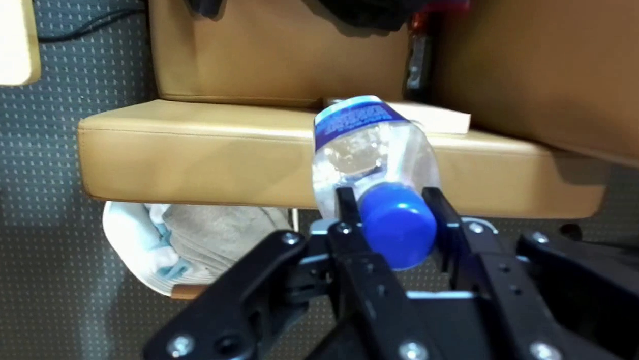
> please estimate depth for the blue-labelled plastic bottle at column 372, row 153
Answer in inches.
It's about 7.0 inches away.
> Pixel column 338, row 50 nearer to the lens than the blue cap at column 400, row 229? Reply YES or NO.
NO
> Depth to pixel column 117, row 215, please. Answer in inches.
Pixel column 117, row 215 sits about 36.0 inches away.
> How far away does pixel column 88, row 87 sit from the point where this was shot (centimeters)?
109.7 centimeters.
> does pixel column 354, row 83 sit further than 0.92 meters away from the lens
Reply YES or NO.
NO
